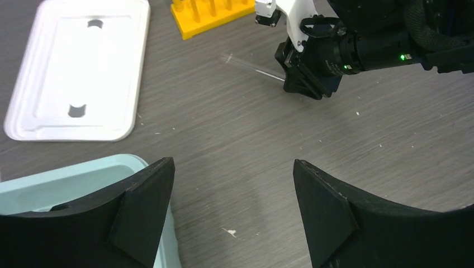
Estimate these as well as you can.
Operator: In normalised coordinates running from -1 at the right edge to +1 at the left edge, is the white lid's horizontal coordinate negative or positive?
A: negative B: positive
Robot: B: positive
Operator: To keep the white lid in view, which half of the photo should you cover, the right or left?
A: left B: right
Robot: B: right
